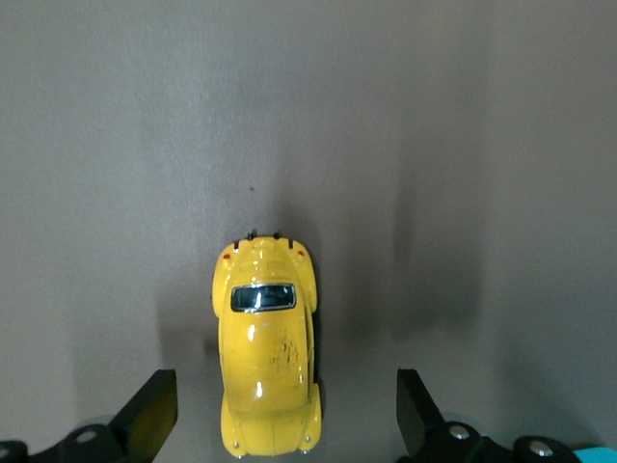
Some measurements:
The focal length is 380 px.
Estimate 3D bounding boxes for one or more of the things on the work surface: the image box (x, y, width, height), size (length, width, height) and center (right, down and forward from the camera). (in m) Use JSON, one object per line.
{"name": "yellow toy car", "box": [212, 233, 109, 225], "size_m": [0.092, 0.043, 0.040], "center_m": [-0.017, 0.049, 0.164]}

